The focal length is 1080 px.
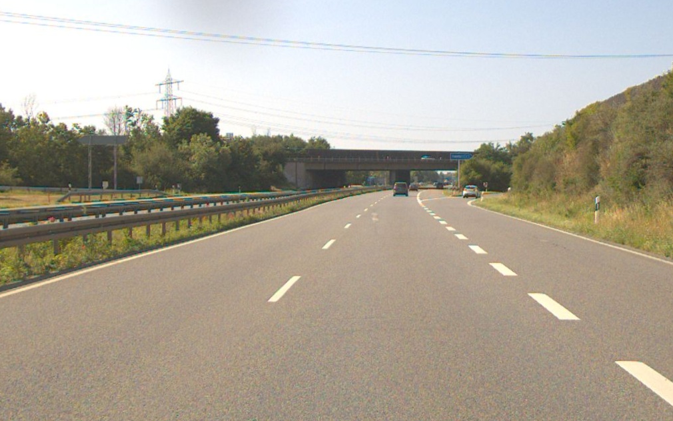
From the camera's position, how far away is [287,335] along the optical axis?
10.8 metres

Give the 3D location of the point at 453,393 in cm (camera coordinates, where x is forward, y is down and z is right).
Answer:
(789, 128, 86)

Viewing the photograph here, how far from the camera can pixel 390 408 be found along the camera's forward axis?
7.36 m

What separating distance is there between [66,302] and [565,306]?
626cm

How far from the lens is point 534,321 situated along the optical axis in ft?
39.9

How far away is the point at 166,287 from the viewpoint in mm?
15603

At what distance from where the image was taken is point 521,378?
8.38 m

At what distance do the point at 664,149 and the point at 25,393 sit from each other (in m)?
34.6

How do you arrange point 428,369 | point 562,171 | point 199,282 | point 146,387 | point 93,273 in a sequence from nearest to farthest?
point 146,387, point 428,369, point 199,282, point 93,273, point 562,171

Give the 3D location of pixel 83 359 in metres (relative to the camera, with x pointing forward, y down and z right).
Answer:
(9.23, 1.19, -2.12)

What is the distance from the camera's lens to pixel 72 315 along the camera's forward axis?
487 inches

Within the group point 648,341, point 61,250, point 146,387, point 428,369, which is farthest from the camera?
point 61,250

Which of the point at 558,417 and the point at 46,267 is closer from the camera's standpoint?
the point at 558,417

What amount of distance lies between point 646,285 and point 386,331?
6.97 m

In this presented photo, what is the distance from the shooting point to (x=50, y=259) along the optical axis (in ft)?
67.2

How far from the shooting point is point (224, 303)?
13.7 meters

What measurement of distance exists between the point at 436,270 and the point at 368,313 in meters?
6.48

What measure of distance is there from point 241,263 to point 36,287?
515cm

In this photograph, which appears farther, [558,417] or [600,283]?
[600,283]

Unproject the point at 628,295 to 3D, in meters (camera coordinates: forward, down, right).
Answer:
(14.96, 1.15, 4.11)

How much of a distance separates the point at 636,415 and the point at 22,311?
7895 mm

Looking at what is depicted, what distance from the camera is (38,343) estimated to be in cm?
1023

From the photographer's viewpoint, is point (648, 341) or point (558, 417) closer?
point (558, 417)
